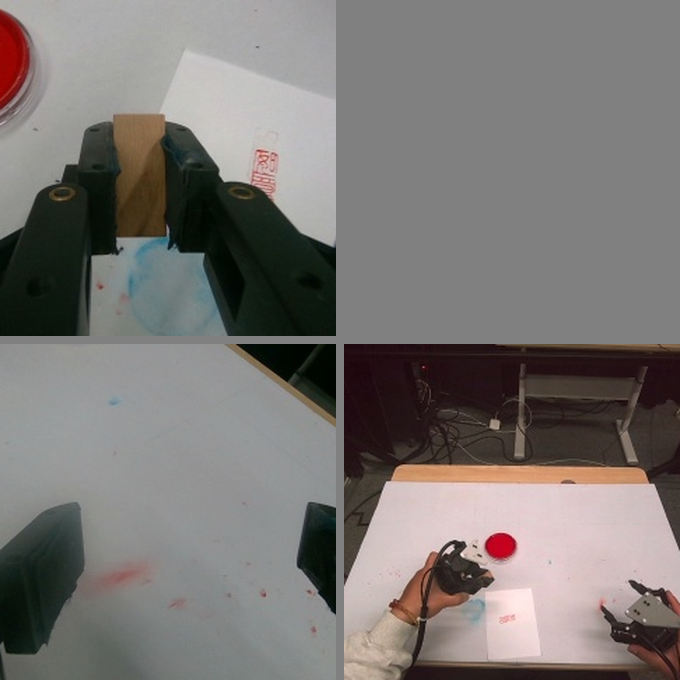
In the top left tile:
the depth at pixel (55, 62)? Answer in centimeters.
Roughly 17.5 cm.

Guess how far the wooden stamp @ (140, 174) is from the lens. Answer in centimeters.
9.9 cm.

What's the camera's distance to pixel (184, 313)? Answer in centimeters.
Pixel (184, 313) sits about 15.2 cm away.

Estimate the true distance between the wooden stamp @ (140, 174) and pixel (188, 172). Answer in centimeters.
2.1 cm or so.

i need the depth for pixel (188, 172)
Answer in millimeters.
Around 83 mm.

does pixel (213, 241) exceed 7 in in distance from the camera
no

